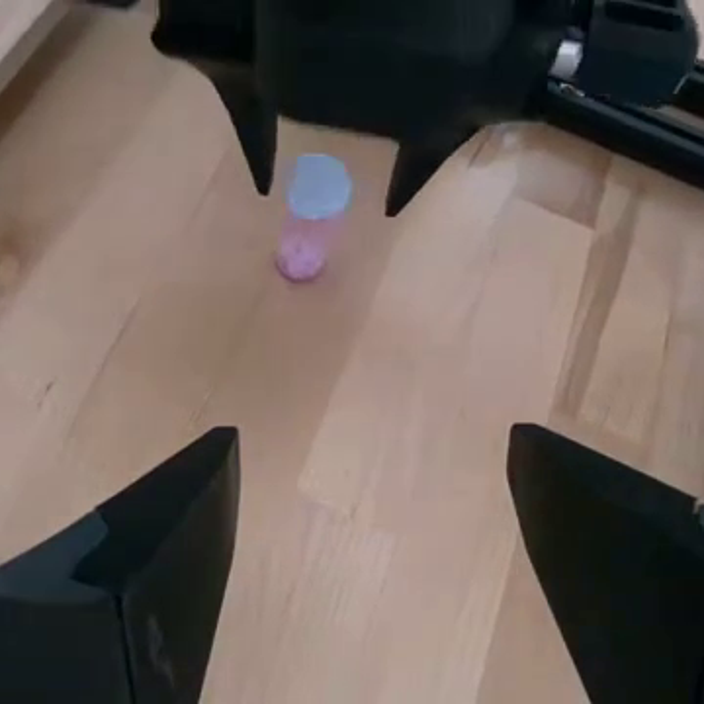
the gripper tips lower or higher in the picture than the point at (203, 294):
Lower
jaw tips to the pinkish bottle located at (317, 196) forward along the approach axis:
153 millimetres
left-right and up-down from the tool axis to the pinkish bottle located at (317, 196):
Left: 17 millimetres and up: 26 millimetres
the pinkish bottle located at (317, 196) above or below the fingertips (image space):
Above
